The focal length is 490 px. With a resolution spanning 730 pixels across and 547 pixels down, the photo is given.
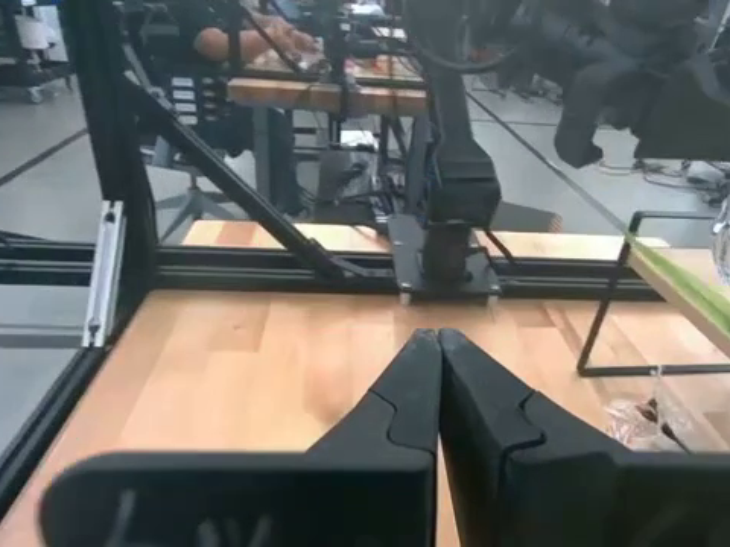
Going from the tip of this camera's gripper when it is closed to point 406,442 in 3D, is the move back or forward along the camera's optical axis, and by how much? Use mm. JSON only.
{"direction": "back", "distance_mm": 49}

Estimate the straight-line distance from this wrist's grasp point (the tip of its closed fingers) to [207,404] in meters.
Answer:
0.371

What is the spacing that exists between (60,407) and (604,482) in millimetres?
478

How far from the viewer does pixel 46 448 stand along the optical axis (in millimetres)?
396

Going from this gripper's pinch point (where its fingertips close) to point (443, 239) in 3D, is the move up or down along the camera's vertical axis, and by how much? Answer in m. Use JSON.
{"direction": "up", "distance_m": 0.058}

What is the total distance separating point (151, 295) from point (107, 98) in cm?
21.2

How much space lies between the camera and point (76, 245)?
614 mm

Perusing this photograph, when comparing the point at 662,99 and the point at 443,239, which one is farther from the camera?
the point at 443,239

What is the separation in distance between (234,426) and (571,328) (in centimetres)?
37.2

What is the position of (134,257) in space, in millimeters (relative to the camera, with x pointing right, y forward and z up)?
(-250, 551, 18)

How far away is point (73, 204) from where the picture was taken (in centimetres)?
261.5

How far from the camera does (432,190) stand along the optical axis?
0.543 metres

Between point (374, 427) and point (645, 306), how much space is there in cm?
63.6

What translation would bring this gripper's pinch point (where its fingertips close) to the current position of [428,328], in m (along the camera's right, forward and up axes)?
(0.054, 0.432, -0.043)

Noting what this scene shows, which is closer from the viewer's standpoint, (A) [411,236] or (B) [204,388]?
(B) [204,388]

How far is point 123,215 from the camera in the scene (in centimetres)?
53.2

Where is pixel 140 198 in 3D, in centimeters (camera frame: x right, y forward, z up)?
(-23.8, 53.6, 8.0)

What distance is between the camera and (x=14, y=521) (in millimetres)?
340

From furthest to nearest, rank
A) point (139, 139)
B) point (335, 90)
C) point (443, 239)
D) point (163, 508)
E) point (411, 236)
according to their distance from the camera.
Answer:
point (335, 90) → point (411, 236) → point (443, 239) → point (139, 139) → point (163, 508)

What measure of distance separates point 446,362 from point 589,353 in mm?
451

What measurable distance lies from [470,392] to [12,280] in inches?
25.45

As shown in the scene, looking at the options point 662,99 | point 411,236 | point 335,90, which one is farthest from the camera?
point 335,90

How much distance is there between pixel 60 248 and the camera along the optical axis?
23.82 inches

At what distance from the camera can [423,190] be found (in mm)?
572

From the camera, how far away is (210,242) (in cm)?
67.9

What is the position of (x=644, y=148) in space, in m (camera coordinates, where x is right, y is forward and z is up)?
(0.165, 0.280, 0.074)

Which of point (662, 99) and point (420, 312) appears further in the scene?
point (420, 312)
